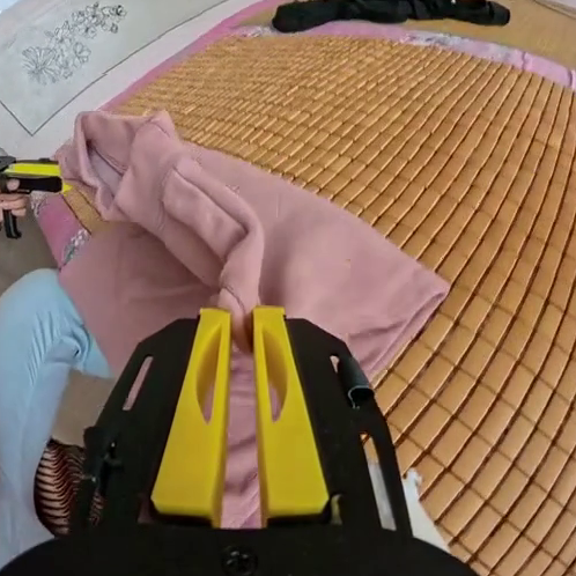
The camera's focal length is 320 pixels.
From the camera's point of view, is point (23,87) or point (304,437) farther away?
Answer:
point (23,87)
How far apart are point (369,159) and point (300,154) in real space, point to point?
Answer:
approximately 0.110 m
Guess how far point (258,95) is from the lens.
Answer:
approximately 0.644 m
Along the viewing direction, how far away is point (300,154)?
Answer:
approximately 0.496 m
For this image, determine the depth of point (369,159).
Answer:
approximately 0.454 m
depth of point (17,382)
Answer:
approximately 0.353 m
What distance is point (366,69) from the camera at?
Answer:
approximately 0.605 m
